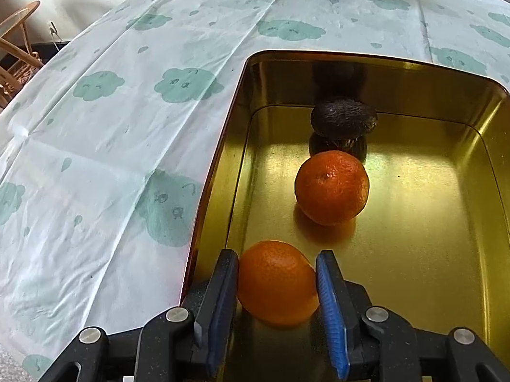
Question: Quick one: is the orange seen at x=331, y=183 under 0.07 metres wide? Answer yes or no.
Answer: yes

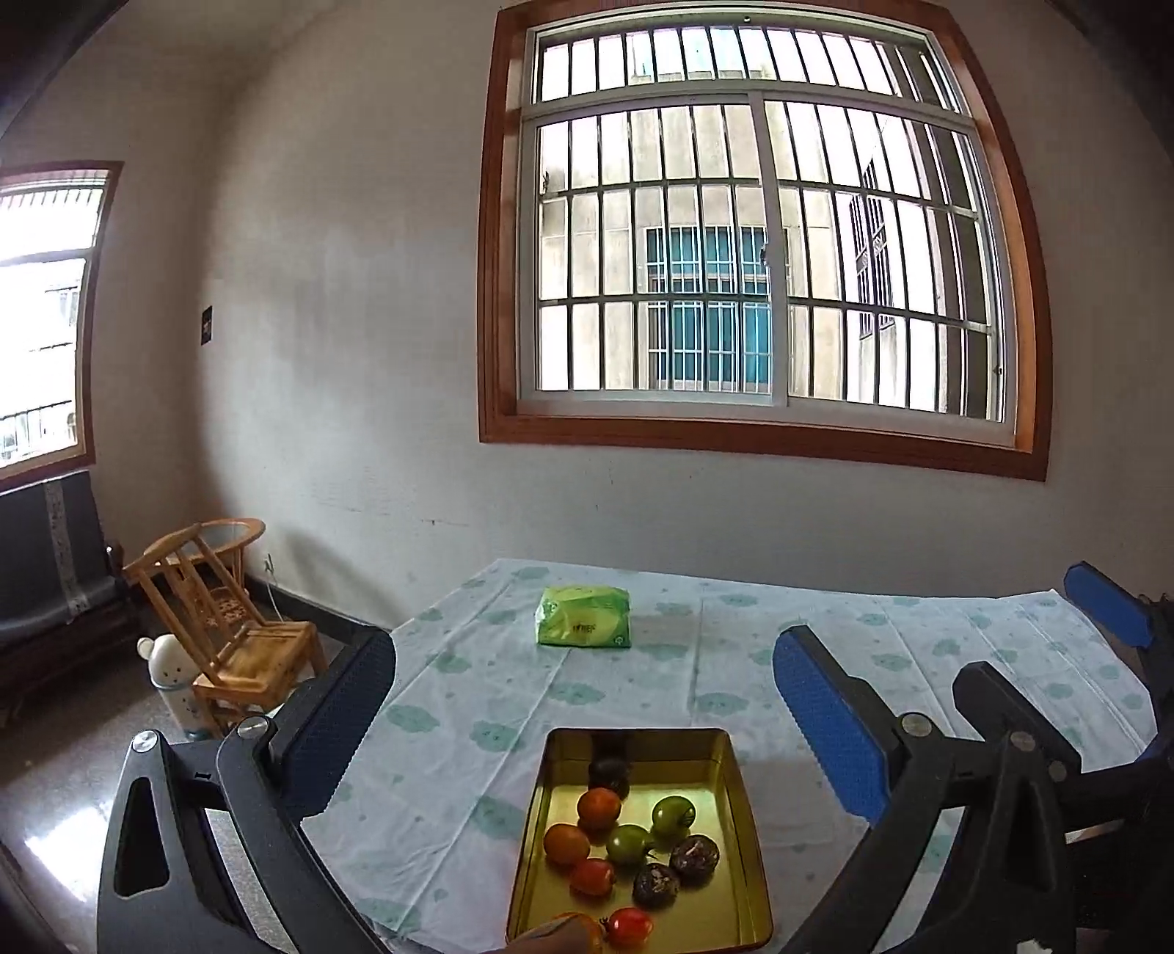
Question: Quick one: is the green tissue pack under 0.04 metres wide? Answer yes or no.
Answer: no

